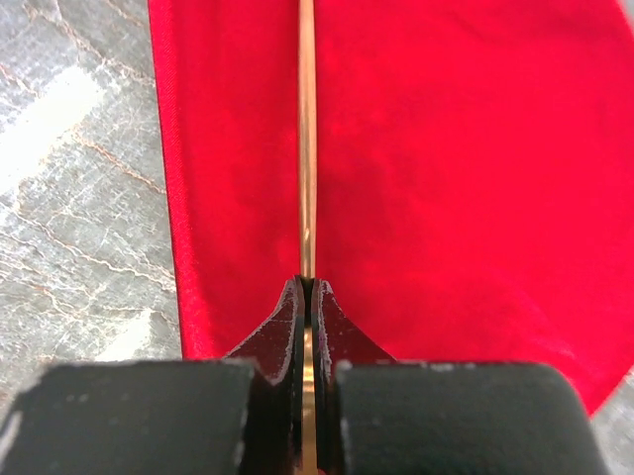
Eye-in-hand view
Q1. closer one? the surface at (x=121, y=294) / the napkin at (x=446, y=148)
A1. The surface at (x=121, y=294), I think.

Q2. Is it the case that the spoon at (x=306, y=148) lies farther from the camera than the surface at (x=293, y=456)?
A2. Yep.

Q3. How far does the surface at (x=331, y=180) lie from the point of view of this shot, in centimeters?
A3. That's 16.4 centimeters.

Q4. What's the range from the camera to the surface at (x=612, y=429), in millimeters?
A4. 246 millimeters.

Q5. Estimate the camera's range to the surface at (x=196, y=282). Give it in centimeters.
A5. It's about 15.3 centimeters away.

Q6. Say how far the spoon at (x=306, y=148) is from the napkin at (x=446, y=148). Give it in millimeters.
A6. Straight line: 69 millimeters.

